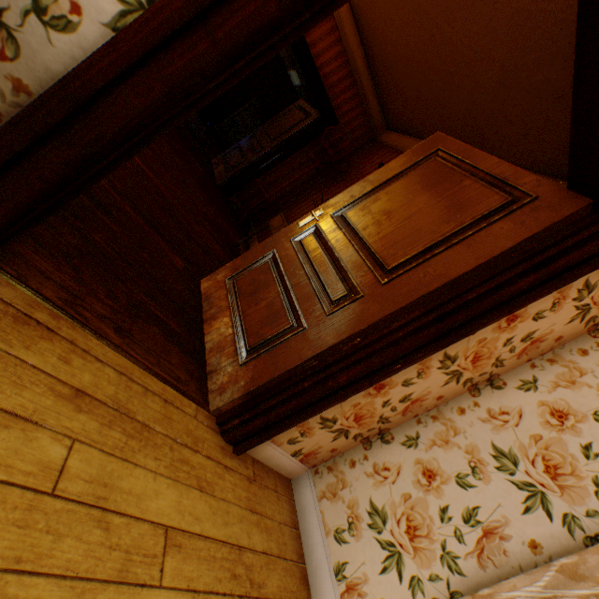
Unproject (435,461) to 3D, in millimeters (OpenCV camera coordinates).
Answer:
(837, 998, 1840)

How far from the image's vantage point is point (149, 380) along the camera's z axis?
1.44 metres

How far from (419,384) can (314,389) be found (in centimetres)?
69

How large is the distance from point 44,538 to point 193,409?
2.72ft

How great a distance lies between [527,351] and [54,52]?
2.50 metres

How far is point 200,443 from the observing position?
154 centimetres

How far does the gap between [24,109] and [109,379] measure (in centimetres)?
96

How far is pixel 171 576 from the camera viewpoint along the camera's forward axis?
1.05 m

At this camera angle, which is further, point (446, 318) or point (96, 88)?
point (446, 318)

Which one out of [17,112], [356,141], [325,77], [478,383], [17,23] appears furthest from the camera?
[356,141]

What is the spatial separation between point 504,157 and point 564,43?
119 cm

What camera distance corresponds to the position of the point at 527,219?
1.54 m

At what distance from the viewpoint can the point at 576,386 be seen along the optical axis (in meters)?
1.75

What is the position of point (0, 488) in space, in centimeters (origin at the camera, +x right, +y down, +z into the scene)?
(-77, 49, 77)

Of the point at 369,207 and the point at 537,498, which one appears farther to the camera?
the point at 369,207

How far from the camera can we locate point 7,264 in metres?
1.11

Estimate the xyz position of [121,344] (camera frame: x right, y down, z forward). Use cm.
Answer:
(-83, 21, 140)

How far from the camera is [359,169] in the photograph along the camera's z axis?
5.24m

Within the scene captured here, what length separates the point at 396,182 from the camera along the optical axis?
7.14ft

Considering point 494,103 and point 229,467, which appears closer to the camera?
point 229,467

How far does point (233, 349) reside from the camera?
6.40 feet

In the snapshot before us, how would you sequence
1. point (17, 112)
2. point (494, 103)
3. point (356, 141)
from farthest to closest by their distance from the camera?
point (356, 141) → point (494, 103) → point (17, 112)

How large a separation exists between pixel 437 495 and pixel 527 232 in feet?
4.99
